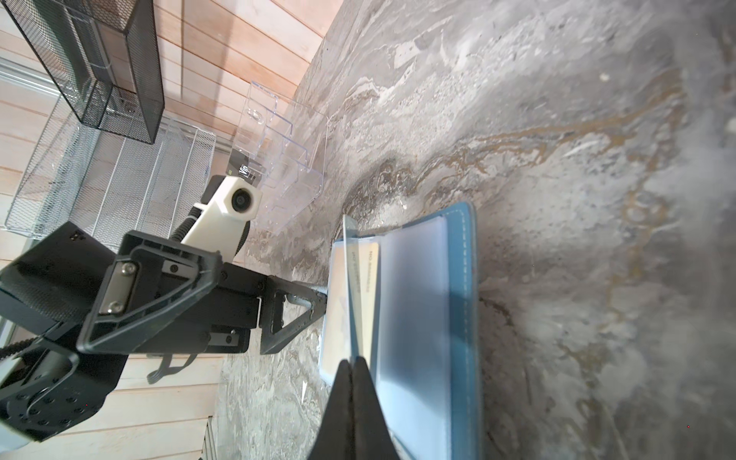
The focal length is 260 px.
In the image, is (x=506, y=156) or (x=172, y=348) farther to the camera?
(x=172, y=348)

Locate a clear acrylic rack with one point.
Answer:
[286, 150]

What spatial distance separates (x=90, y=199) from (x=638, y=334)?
910mm

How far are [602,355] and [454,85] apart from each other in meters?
0.140

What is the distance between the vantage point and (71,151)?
60.8 cm

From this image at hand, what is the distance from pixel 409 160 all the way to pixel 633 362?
0.447 feet

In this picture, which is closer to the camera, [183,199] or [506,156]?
[506,156]

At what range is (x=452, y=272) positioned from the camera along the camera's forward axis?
9.9 centimetres

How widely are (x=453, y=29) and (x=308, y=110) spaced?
30.9cm

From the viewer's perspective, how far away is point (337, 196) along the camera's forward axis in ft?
0.873

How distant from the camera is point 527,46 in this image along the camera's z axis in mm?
120

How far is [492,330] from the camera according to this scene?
0.108 metres

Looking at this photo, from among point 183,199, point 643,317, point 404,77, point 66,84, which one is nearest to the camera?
point 643,317

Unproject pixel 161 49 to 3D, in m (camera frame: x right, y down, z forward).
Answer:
(-0.405, -0.354, 0.553)

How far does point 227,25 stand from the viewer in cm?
48.7

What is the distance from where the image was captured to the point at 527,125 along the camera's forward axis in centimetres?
11.3

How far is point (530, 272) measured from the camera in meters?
0.100

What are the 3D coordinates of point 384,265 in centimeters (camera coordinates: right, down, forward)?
(2.0, 2.2, 15.3)
